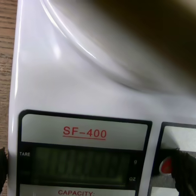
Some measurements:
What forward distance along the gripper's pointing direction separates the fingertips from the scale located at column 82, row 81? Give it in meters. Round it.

Close to 0.01m.

